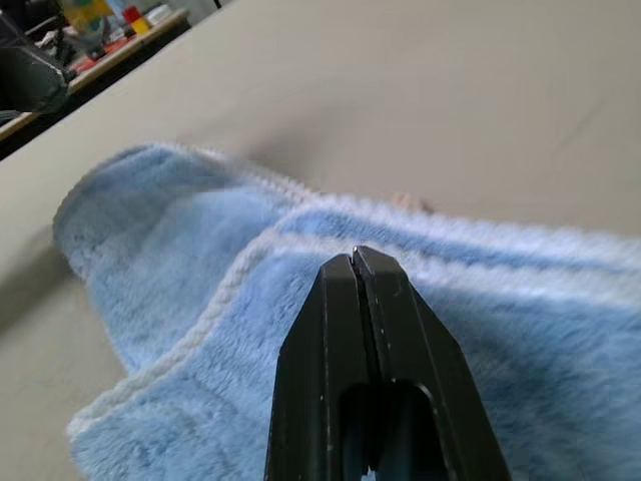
Depth to the spot at (107, 439), please. Answer in cm. Round it. Don't use digits.
Answer: Eleven centimetres.
In the actual world, the spot at (259, 283) is how far from the spot at (107, 439), in cm? Round it. Don't use digits.
Answer: Six centimetres.
am i right that the spot at (259, 283) is further from camera than the spot at (538, 363)
Yes or no?
Answer: Yes.
What distance is the spot at (519, 329) from the camera at, in cm? Round it. Don't use digits.
Answer: Nine centimetres.
Of the spot at (262, 375) and the spot at (112, 215), which lies nearer to the camera?
Answer: The spot at (262, 375).
Where along the depth axis is the spot at (235, 436), counting from the camera, in cm? Round it. Don't use digits.
Answer: Ten centimetres.
Measure the spot at (538, 363) to the spot at (235, 436), straight line. Answer in cm. Round it. Don't use digits.
Answer: Seven centimetres.
